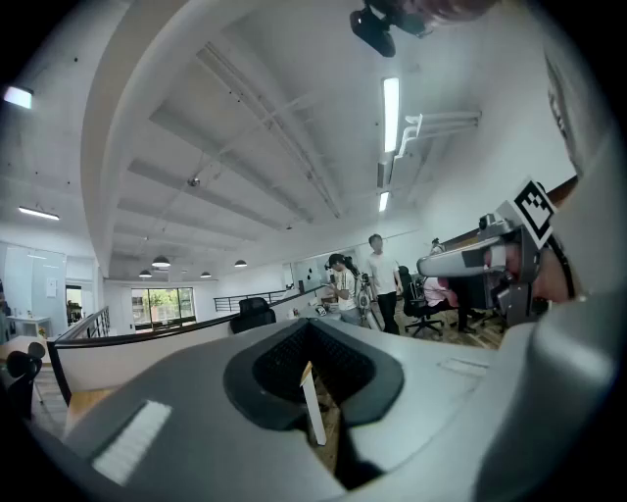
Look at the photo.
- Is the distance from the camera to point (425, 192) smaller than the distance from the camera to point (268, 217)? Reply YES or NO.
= YES.
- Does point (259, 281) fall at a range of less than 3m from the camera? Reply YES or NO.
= NO.
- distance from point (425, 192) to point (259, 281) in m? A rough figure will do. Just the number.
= 7.2
